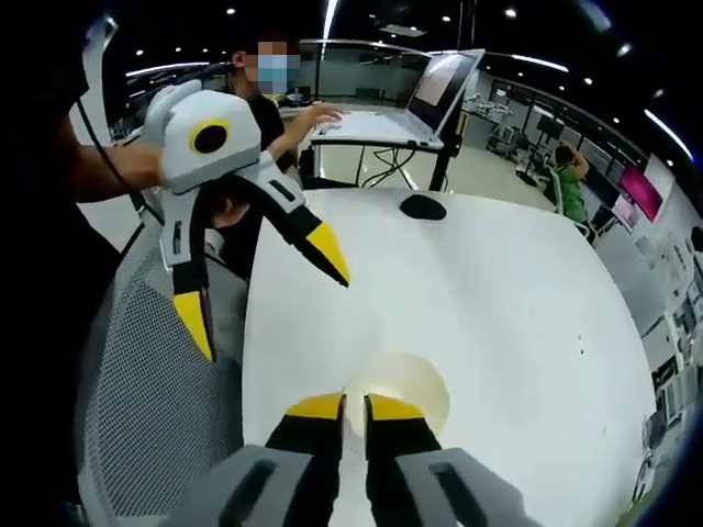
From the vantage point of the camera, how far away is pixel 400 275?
36.3cm

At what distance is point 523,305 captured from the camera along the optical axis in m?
0.345

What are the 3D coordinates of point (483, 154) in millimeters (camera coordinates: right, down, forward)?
(2525, -2465, 3413)

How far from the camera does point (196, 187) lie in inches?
5.47

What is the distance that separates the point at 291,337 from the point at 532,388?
14.40 inches

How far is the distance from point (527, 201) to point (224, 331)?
3.480 m

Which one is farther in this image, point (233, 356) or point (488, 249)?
point (488, 249)

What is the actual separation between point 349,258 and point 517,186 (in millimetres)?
3698

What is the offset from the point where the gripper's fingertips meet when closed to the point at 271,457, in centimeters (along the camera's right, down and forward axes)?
(-3.5, -0.5, -7.8)

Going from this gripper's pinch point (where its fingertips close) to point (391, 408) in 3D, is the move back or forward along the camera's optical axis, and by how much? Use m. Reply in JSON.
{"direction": "back", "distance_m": 0.038}

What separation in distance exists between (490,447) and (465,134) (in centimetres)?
488.4

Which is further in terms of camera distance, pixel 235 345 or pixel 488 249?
pixel 488 249

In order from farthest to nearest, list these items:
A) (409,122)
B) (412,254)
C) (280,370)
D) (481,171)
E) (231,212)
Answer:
(481,171) > (409,122) > (412,254) > (280,370) > (231,212)

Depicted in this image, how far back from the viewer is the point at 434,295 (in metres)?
0.342

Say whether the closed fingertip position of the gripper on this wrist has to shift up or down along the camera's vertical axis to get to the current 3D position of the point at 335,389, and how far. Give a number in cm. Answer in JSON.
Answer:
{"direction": "down", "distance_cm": 6.8}

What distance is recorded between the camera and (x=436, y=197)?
0.543 meters

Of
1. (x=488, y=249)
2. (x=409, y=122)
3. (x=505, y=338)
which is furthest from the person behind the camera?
(x=409, y=122)

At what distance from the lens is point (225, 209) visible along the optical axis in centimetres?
19.0

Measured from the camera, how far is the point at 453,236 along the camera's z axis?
0.443m

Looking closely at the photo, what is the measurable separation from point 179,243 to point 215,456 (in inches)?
9.26

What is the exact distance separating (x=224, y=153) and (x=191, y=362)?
23.0 cm

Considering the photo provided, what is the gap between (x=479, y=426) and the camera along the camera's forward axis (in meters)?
0.217

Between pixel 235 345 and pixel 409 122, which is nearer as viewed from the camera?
pixel 235 345

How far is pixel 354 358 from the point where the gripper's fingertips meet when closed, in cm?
14.9

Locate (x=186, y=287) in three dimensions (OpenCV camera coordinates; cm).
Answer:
(-11.3, 0.3, 12.8)

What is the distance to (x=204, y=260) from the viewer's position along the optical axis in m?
0.150

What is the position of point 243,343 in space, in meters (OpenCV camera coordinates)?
(-0.152, 0.085, 0.289)
